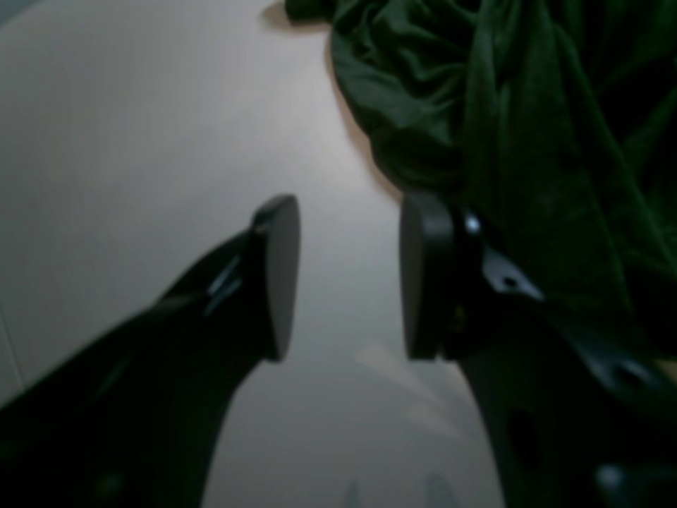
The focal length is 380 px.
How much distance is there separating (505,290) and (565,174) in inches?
5.23

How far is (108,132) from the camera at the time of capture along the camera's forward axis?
27.7 centimetres

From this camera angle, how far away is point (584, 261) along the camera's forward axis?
0.170m

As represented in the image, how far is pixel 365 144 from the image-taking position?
0.240 meters

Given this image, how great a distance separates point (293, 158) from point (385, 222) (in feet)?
0.245

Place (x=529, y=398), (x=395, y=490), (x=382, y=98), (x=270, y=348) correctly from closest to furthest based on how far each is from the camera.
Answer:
(x=529, y=398) < (x=270, y=348) < (x=395, y=490) < (x=382, y=98)

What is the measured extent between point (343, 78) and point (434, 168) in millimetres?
91

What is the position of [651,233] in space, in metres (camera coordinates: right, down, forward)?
(0.144, -0.010, 0.166)

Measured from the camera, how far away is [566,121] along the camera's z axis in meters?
0.175

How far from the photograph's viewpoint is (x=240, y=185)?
242mm

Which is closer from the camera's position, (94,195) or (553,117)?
(553,117)

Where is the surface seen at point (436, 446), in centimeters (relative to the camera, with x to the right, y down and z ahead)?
(4.4, 8.7, 16.8)

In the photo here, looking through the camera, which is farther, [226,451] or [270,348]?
[226,451]

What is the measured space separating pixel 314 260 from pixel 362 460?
102mm

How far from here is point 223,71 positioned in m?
0.285

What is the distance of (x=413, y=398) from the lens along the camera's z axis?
17.8 cm

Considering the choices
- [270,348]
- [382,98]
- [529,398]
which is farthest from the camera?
[382,98]

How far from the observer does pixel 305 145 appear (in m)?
0.247

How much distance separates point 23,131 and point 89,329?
174 millimetres

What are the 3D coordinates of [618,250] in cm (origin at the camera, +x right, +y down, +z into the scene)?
(13.0, -0.2, 16.9)

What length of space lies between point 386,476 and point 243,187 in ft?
0.581

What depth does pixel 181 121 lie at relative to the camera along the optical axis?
0.888 ft

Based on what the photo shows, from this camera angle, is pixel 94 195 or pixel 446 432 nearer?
pixel 446 432
